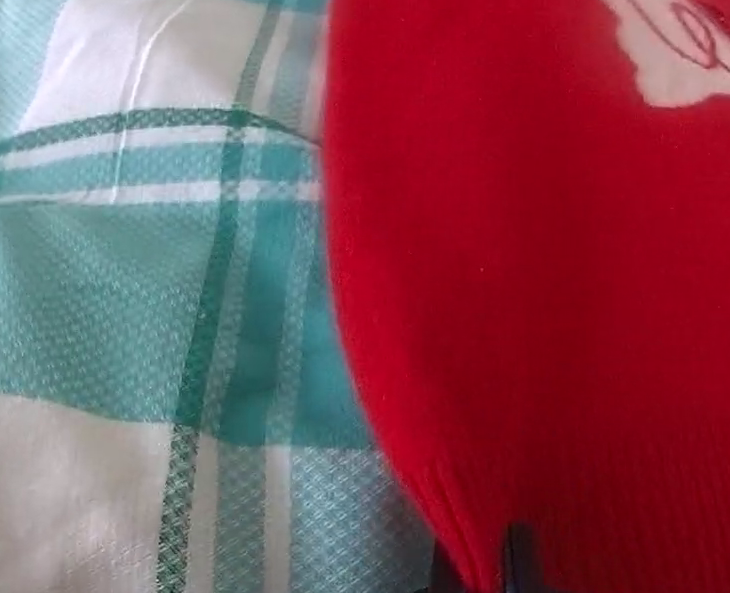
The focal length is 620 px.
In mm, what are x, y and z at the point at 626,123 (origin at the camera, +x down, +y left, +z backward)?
(-63, -88, -196)

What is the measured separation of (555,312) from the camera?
0.149 metres

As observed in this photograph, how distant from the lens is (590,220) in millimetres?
168

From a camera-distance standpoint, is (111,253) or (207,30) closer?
(111,253)

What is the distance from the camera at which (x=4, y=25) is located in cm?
18.7

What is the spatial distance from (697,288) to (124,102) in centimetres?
18.0

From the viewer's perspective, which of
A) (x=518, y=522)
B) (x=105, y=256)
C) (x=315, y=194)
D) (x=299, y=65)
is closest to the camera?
(x=518, y=522)

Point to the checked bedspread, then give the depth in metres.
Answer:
[17,280], 0.132 metres

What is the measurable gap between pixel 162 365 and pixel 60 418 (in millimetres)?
25

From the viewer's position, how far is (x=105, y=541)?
106 mm

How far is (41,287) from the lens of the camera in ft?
0.433

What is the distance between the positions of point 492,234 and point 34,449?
0.120m

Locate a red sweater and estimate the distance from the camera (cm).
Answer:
(637, 280), 16.1 cm

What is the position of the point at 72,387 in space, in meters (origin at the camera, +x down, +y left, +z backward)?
(0.017, 0.062, -0.120)

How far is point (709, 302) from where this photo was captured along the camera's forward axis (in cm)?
16.2

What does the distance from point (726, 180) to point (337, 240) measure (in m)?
0.144

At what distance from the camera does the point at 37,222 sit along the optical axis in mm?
146

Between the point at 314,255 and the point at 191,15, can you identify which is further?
the point at 191,15

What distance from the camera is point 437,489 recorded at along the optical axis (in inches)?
4.45
